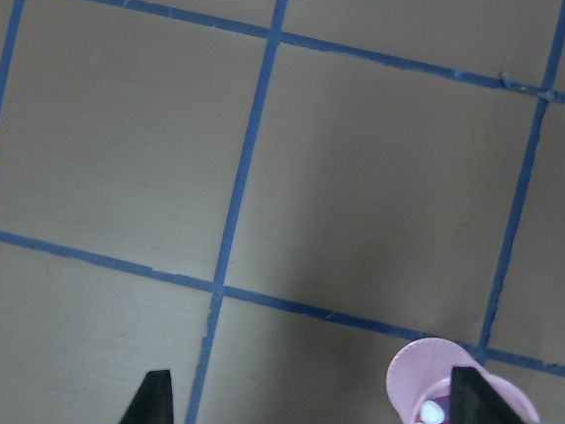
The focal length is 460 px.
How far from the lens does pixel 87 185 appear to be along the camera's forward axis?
0.422 m

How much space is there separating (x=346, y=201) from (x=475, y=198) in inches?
4.51

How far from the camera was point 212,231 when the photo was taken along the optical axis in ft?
1.374

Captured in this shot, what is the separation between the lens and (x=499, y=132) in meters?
0.412

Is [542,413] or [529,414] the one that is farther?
[542,413]

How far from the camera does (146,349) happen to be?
0.421m

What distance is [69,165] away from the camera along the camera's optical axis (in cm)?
42.2

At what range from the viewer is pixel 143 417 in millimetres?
115

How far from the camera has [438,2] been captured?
413mm

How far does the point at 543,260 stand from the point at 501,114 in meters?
0.136

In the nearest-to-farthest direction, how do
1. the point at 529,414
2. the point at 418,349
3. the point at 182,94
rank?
1. the point at 529,414
2. the point at 418,349
3. the point at 182,94

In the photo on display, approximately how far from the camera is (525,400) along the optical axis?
31.4 cm

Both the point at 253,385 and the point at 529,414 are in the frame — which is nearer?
the point at 529,414

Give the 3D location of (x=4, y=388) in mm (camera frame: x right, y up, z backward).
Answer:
(-264, -168, -425)

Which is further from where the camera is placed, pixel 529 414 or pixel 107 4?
pixel 107 4

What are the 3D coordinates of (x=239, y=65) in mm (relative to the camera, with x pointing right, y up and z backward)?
(-40, 135, -418)

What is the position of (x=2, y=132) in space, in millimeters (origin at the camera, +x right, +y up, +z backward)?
(-264, 76, -424)

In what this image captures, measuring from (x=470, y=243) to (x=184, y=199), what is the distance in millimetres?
262

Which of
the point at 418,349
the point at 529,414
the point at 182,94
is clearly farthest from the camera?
the point at 182,94

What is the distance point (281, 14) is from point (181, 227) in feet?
0.708

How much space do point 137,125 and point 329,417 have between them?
32.3 cm

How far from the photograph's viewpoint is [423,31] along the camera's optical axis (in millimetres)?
414

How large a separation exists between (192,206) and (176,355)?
13.9 centimetres
